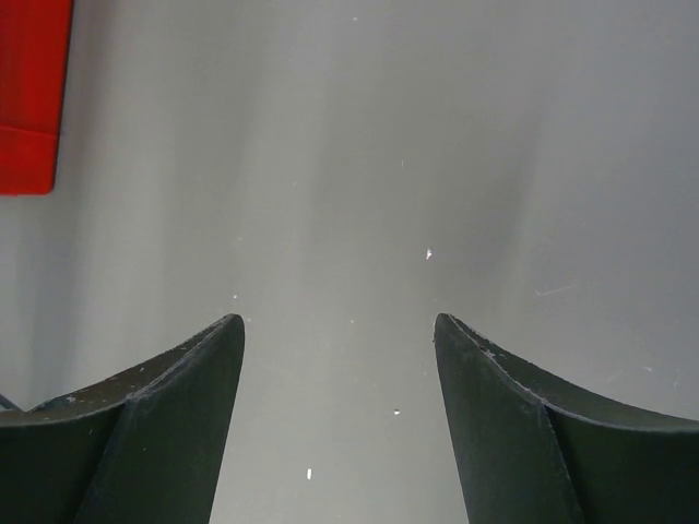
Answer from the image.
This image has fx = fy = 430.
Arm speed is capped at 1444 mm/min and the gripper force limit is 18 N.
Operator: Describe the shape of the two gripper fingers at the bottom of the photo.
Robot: Curved and tapering to points
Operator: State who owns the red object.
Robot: Can't tell from the photo
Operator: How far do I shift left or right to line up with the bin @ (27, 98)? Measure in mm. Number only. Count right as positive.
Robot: -279
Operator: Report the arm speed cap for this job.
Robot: The arm speed is capped at 1444 mm/min.
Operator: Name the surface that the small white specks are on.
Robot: The plain grey surface
